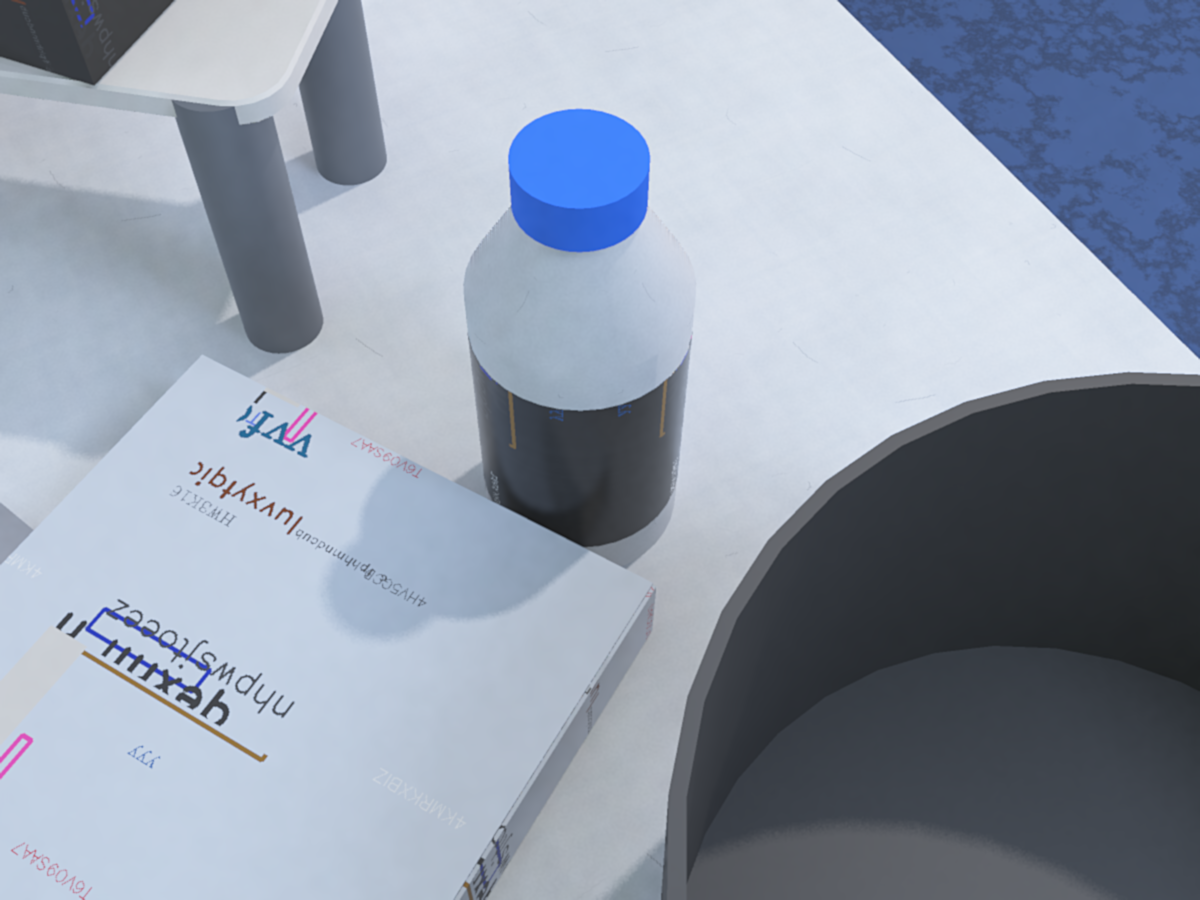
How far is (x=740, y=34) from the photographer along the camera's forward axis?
0.505m

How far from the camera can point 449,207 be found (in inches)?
17.79

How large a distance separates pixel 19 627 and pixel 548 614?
131mm

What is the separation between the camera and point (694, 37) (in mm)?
503

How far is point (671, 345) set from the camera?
0.304m

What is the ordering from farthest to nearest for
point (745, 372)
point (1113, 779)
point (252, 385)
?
point (745, 372)
point (252, 385)
point (1113, 779)

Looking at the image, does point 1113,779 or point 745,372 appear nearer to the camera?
point 1113,779

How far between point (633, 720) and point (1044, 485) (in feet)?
0.401

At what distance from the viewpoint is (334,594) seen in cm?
33.7

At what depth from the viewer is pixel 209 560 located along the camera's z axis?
0.342m

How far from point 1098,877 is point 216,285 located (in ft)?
1.017

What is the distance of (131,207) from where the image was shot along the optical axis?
0.450 metres

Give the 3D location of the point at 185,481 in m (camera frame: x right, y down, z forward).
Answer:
(-0.111, 0.008, 0.356)

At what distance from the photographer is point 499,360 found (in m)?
0.304

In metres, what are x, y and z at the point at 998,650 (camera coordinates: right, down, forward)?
(0.106, 0.053, 0.354)

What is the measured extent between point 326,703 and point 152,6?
0.187 metres

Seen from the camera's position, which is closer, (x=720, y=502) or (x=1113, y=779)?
(x=1113, y=779)

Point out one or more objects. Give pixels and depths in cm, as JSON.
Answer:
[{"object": "bottle", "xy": [581, 338], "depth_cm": 29.3}]
